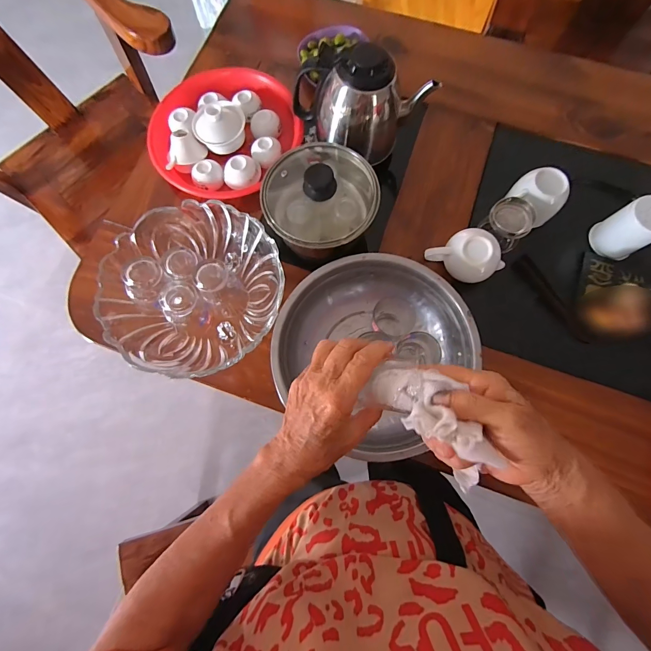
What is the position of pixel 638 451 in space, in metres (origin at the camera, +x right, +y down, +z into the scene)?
(0.430, 0.173, 0.469)

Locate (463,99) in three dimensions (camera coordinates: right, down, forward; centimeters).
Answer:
(24.7, -40.6, 60.8)

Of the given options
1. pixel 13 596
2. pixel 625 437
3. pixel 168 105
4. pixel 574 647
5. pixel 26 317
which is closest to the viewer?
pixel 574 647

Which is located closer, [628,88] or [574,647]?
[574,647]

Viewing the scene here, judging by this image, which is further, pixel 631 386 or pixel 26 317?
pixel 26 317

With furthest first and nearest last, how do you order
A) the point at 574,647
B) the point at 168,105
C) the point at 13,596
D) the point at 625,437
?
the point at 13,596 → the point at 168,105 → the point at 625,437 → the point at 574,647

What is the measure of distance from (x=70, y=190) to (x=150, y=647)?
1.121 meters

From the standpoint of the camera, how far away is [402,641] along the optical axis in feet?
0.758

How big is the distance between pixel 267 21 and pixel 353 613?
0.891 m

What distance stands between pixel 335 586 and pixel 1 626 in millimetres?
1496

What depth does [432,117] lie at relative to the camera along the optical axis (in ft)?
1.953

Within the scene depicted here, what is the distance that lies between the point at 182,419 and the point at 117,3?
3.701 feet

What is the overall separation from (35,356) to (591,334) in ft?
5.525

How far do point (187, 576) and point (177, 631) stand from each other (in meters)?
0.036

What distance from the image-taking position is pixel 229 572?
0.277m

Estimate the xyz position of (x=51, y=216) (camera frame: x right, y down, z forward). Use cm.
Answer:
(-76.6, -30.5, 94.8)

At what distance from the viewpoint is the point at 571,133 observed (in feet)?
1.931

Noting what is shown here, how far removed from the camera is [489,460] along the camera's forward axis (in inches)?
9.59

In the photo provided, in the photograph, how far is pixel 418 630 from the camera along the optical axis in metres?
0.236

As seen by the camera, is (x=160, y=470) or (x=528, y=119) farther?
(x=160, y=470)

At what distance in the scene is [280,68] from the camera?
63.4 cm

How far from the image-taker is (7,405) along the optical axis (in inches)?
48.18

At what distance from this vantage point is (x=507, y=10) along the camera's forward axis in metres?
0.735
